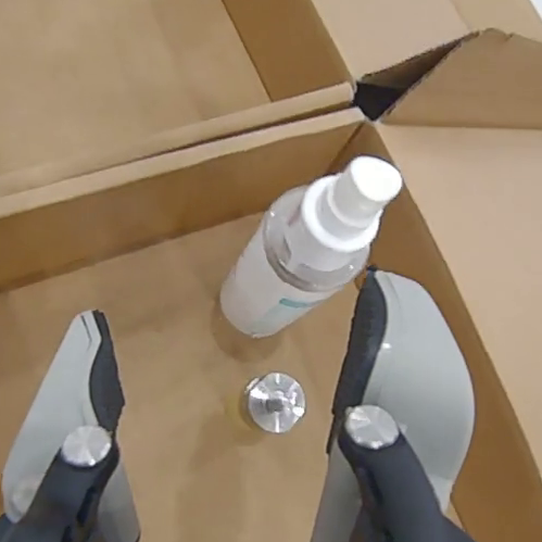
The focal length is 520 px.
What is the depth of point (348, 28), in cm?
25.8
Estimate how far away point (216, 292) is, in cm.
27.3
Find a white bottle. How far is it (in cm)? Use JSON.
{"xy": [306, 249], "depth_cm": 17.3}
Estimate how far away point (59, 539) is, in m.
0.073
